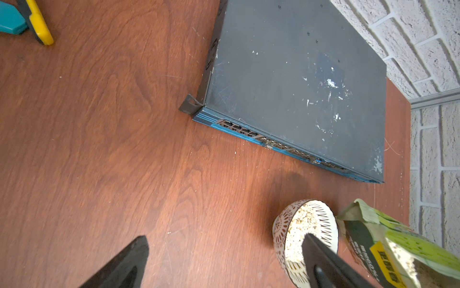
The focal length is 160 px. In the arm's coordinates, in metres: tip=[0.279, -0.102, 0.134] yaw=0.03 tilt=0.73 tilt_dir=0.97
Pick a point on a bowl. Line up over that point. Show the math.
Bowl: pixel (279, 229)
Where the gripper would land: (181, 201)
Gap right in the picture: about 0.125 m
Gap up in the picture: about -0.040 m
Picture right, in the arm's axes = (cos(yaw), sin(yaw)) = (cos(0.03), sin(0.03)) = (1.000, 0.030)
Picture up, in the arm's axes = (-sin(yaw), cos(yaw)) = (-0.030, 1.000)
Move = gap right * picture right + gap up * picture up = 0.125 * (1.000, 0.030) + (-0.040) * (-0.030, 1.000) = (0.126, -0.036) m
Goal = tip + move = (0.279, -0.102) + (0.126, -0.036) = (0.405, -0.138) m
Distance to move = sqrt(0.126^2 + (-0.036)^2) = 0.131 m
Lined up already (within 0.02 m)? 0.131 >= 0.02, so no
